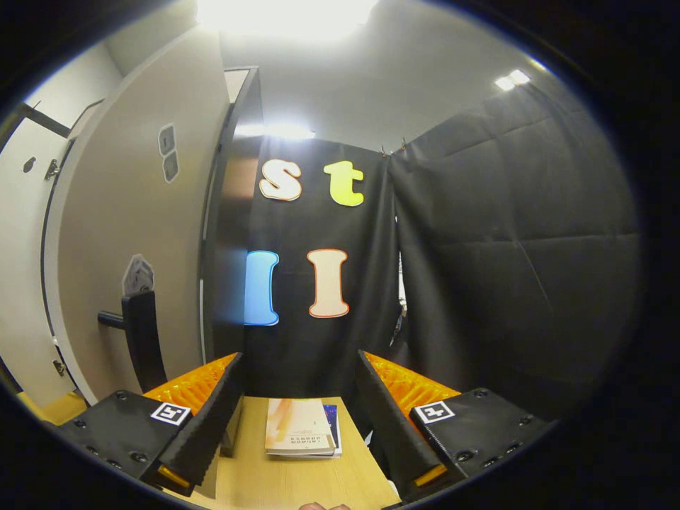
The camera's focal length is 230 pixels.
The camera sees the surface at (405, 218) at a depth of 96.0 cm.
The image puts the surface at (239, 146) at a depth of 32.8 cm.
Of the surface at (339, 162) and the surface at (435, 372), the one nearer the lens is the surface at (435, 372).
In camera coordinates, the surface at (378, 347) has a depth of 97.0 cm.
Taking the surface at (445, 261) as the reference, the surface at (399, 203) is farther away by 29.5 cm.
